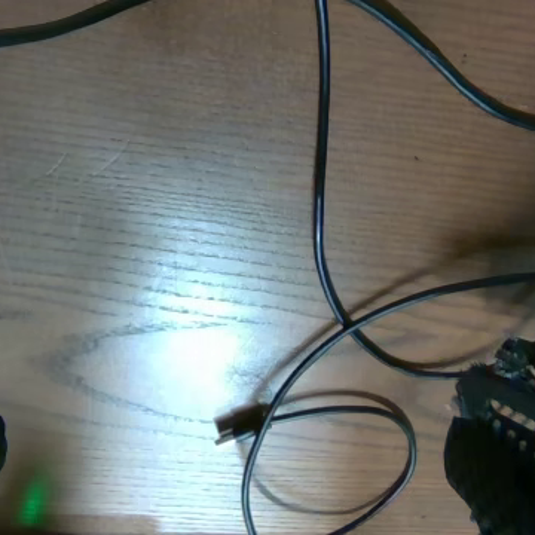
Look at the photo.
From fingertips to the small plug seen at x=240, y=424, what's the distance?
Answer:
8.4 inches
